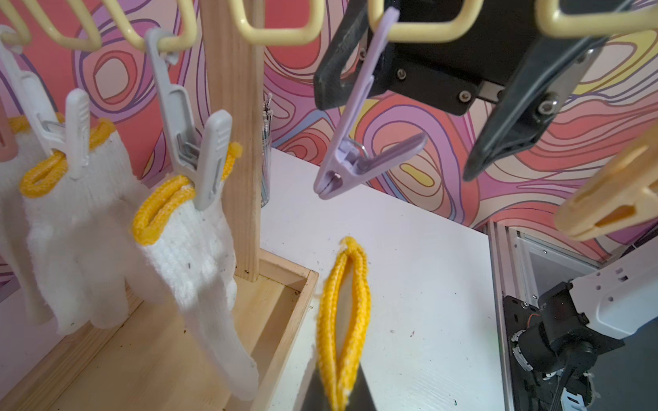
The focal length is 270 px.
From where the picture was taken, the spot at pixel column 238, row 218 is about 14 in away.
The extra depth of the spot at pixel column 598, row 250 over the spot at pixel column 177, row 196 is 19 in.
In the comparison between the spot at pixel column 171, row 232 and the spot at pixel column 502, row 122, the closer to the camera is the spot at pixel column 502, row 122.
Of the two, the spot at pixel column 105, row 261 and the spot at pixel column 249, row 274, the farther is the spot at pixel column 249, row 274.
